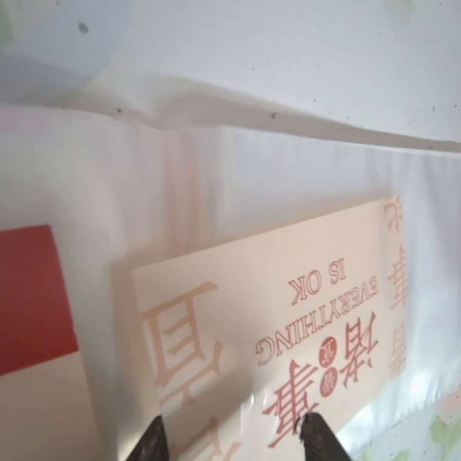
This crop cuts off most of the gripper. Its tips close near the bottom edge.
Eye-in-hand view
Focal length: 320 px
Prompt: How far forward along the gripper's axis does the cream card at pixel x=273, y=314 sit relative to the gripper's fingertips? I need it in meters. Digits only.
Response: 0.034

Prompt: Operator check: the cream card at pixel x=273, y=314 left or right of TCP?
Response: right

